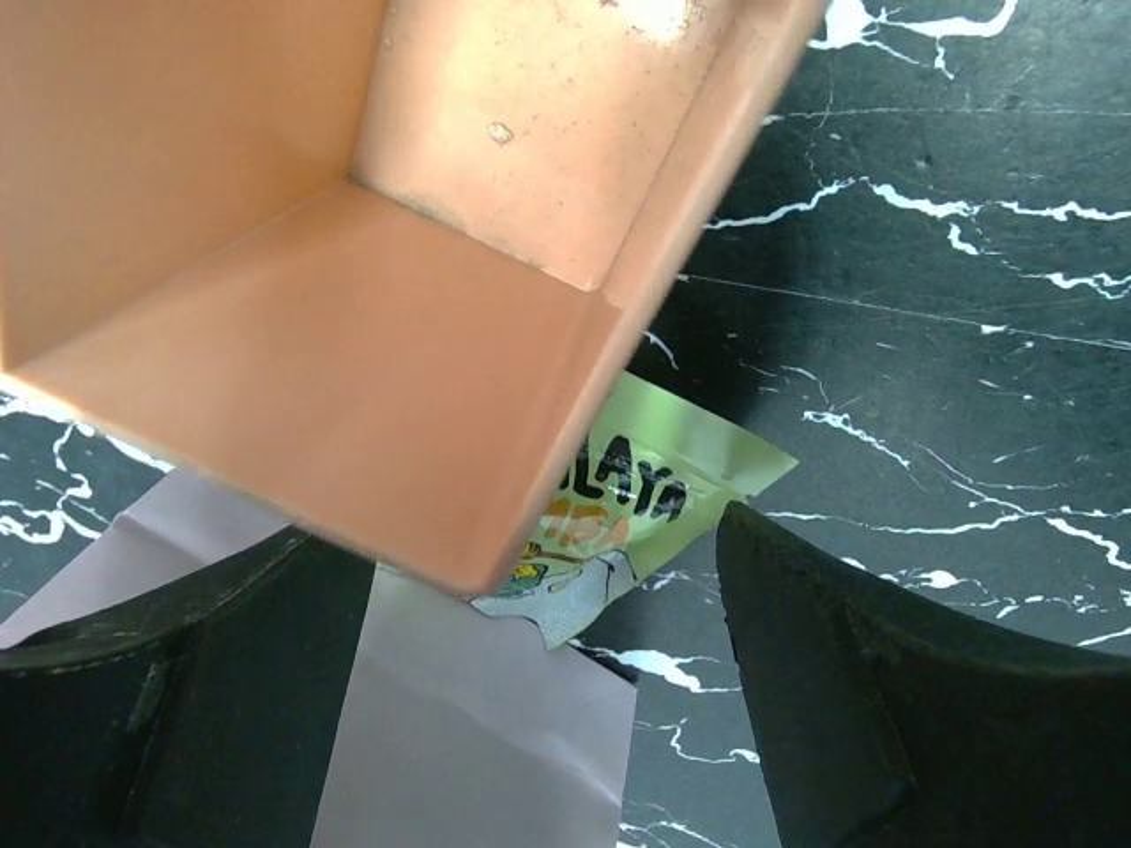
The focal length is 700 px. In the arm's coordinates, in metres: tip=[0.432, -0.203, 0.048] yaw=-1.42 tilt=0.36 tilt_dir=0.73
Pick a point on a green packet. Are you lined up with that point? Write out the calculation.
Green packet: at (661, 463)
Spot straight below the gripper: (554, 485)
Error right in the picture ≈ 0.024 m
Error up in the picture ≈ 0.005 m
Picture right, in the arm's axes = (cos(yaw), sin(yaw)) = (cos(-1.42), sin(-1.42)) = (0.150, -0.989)
Picture up, in the arm's axes = (-sin(yaw), cos(yaw)) = (0.989, 0.150)
Move = error right × picture right + error up × picture up = 0.024 × (0.150, -0.989) + 0.005 × (0.989, 0.150) = (0.009, -0.023) m
Target = tip + move = (0.432, -0.203) + (0.009, -0.023) = (0.441, -0.226) m
Length of the move = √(0.009² + (-0.023)²) = 0.025 m
Lined up (within 0.02 m)? 0.025 ≥ 0.02, so no
